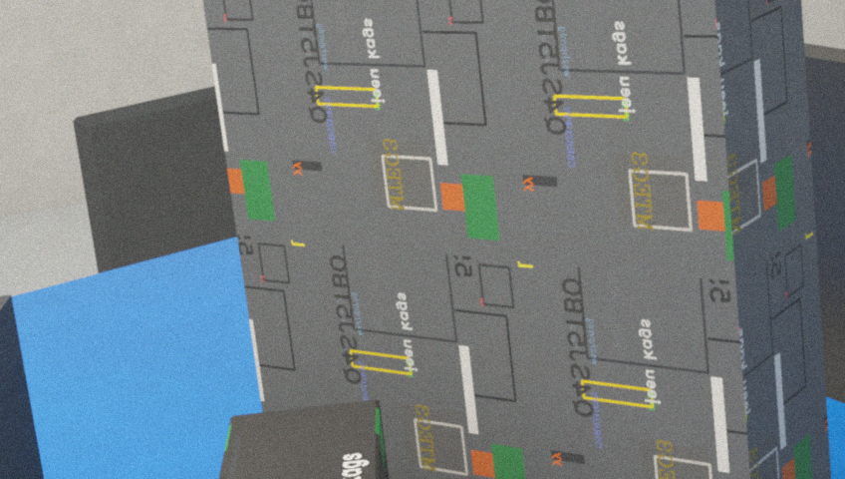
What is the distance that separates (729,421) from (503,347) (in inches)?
3.13

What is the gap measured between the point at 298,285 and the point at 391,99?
0.270 ft

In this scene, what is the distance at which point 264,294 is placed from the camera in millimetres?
695

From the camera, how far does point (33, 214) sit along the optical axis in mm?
4068

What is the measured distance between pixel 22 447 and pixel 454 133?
161 millimetres

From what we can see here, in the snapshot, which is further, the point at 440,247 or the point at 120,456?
the point at 120,456

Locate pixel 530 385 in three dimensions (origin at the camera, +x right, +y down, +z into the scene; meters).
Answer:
(0.034, 0.046, 0.639)

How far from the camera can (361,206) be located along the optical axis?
0.658 metres

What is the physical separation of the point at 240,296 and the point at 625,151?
579mm

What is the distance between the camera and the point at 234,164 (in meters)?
0.685

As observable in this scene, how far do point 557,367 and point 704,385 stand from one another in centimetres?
5.1

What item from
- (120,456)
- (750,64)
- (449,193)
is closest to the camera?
(750,64)

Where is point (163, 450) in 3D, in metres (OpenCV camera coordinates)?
(-0.119, 0.097, 0.932)

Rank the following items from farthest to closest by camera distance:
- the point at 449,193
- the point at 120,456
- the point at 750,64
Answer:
the point at 120,456
the point at 449,193
the point at 750,64

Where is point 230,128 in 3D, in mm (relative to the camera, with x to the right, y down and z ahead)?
(-64, -37, 681)

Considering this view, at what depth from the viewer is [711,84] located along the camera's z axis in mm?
570

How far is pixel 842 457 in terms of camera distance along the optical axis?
83.7cm

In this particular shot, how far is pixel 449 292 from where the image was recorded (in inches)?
25.48

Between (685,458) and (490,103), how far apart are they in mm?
122

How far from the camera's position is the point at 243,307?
3.695 ft

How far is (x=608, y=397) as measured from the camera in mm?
623

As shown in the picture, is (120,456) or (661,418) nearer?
(661,418)

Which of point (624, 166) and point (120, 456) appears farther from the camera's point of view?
point (120, 456)
